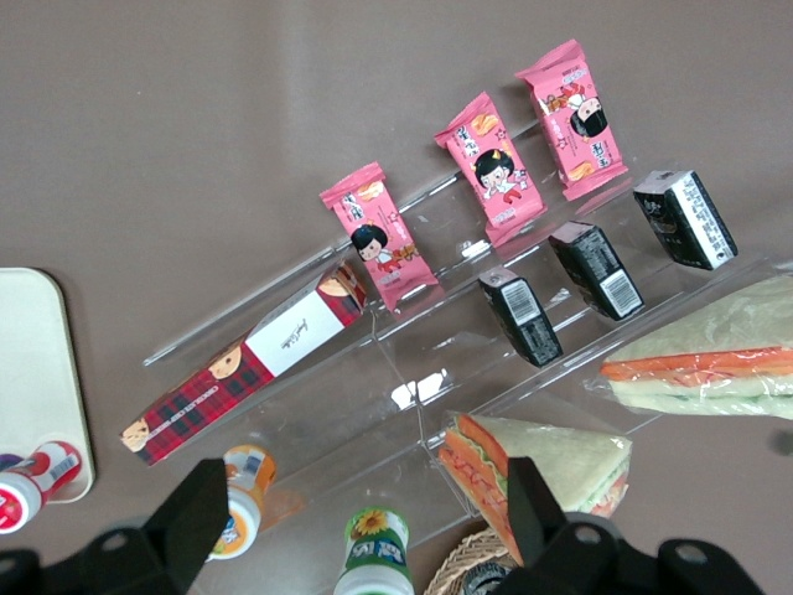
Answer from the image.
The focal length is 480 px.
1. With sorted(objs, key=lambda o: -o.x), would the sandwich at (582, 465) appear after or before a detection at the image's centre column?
before
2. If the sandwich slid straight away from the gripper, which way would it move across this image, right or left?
right
